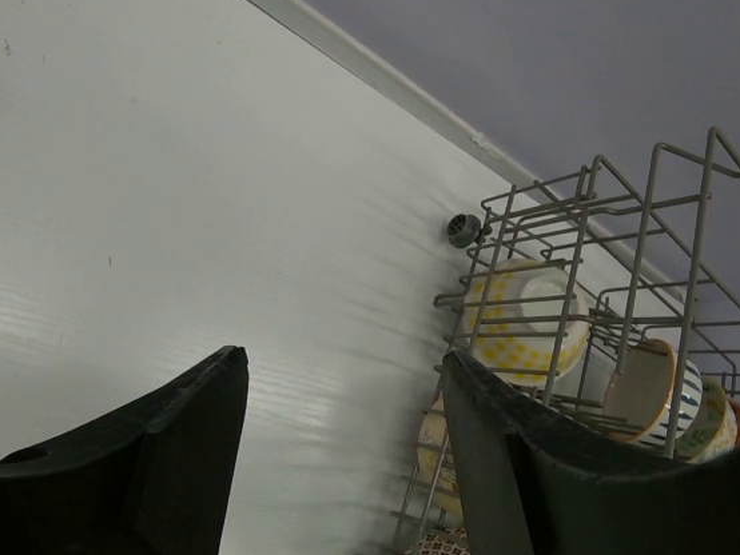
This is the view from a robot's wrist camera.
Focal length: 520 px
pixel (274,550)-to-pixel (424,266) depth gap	12 cm.
